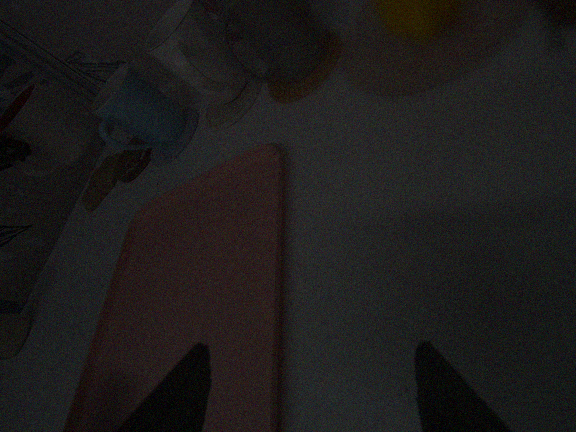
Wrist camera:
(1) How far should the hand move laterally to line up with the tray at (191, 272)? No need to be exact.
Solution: Left: 5 in
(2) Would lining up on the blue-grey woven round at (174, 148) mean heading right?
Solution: No
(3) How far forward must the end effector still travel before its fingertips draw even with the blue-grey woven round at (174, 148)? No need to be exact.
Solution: Roughly 15 in
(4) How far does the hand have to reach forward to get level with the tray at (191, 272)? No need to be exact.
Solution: Roughly 7 in
